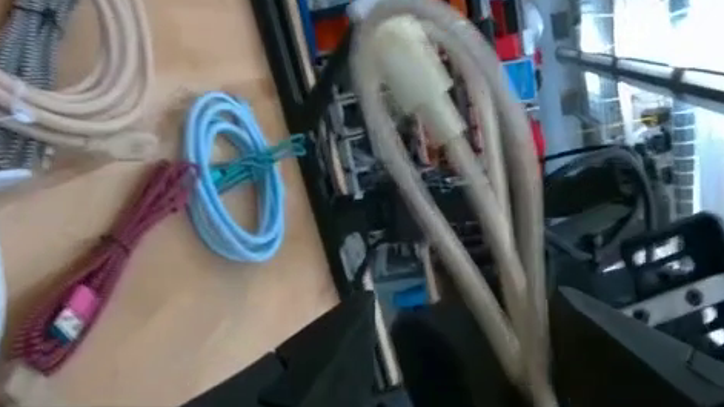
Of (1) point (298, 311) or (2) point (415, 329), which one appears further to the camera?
(1) point (298, 311)

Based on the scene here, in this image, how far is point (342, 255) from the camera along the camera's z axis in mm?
677

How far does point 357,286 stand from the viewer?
2.328 ft

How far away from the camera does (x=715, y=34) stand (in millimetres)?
3436

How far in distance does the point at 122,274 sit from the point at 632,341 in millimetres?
299

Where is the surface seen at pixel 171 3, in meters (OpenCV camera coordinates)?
(-0.151, -0.160, 0.420)

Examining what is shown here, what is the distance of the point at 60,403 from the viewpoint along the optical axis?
249 mm

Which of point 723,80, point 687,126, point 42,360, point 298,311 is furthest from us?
point 687,126

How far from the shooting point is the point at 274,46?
60.2 cm

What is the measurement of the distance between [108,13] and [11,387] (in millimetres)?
202

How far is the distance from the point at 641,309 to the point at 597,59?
4913mm

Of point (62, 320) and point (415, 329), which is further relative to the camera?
point (62, 320)

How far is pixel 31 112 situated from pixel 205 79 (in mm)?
230

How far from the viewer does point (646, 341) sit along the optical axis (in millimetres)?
72

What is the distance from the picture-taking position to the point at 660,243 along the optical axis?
0.180 m

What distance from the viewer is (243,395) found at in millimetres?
61

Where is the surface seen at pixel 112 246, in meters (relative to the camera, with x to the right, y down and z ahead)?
(-0.138, 0.025, 0.292)

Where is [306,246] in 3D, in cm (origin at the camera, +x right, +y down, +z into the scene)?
(-6.5, 5.3, 60.7)

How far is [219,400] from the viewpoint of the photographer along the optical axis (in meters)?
0.061

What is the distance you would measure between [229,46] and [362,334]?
477mm

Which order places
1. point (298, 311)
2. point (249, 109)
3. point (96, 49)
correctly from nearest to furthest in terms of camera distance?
point (96, 49)
point (249, 109)
point (298, 311)

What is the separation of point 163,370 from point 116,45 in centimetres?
19.7

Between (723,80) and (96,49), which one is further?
(723,80)
